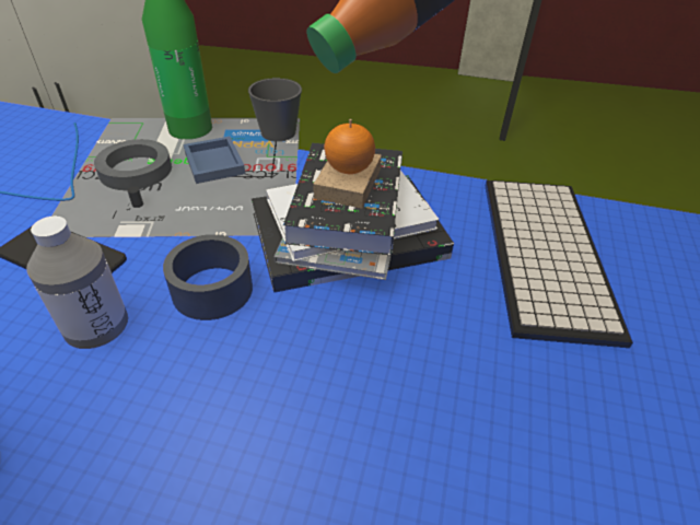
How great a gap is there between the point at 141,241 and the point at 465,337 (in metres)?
0.436

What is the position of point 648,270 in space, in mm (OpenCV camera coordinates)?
(388, 11, 669)

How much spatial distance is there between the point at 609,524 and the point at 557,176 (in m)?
2.204

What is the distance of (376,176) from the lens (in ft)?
2.164

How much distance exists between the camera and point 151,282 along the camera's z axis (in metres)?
0.630

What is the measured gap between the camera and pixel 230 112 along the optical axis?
9.168 ft

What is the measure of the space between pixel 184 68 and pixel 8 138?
33.9cm

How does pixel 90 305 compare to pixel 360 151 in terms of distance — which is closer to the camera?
pixel 90 305

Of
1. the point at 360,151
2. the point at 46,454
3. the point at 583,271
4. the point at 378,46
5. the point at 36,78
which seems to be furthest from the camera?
the point at 36,78

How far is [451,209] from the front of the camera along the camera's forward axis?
0.755 meters

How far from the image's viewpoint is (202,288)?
22.02 inches

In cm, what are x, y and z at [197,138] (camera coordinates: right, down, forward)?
(-26.2, -21.3, 88.4)

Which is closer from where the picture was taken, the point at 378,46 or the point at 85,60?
the point at 378,46

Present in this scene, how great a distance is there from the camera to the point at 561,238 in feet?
2.252

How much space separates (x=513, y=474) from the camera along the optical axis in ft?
1.529

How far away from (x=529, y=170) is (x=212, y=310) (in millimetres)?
2181

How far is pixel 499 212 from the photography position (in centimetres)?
72.9
